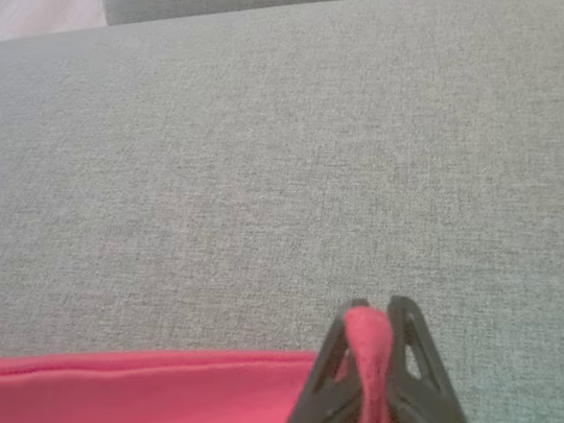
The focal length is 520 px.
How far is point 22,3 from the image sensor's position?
1426mm

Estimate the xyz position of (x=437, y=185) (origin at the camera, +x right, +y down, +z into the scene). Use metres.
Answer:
(0.060, -0.010, 0.196)

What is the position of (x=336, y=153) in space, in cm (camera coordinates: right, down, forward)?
(2.3, -2.4, 22.0)

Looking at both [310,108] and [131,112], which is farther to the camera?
[131,112]

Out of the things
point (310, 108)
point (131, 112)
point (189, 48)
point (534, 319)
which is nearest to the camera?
point (534, 319)

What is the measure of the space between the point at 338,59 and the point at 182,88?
8.2cm

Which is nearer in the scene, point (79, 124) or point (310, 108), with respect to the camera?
point (310, 108)

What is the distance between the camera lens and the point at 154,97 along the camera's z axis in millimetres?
285

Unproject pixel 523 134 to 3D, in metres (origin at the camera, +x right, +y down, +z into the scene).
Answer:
(0.099, -0.032, 0.203)

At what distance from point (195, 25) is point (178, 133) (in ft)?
0.392

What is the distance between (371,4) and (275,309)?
0.223 metres

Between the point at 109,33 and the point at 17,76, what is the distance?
2.47 inches

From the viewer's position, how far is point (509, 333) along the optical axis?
0.491 feet

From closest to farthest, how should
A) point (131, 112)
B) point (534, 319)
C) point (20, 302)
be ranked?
1. point (534, 319)
2. point (20, 302)
3. point (131, 112)

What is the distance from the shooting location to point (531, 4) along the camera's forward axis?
278 millimetres

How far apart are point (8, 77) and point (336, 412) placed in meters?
0.342

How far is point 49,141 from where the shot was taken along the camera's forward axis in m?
0.280

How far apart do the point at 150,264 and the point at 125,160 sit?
0.067 meters

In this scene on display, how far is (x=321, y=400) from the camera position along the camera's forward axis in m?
0.074

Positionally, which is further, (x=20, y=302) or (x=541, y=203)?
(x=20, y=302)

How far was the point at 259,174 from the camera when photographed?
0.222 meters

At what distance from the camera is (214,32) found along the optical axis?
0.331m

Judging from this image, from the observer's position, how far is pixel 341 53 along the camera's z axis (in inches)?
10.86
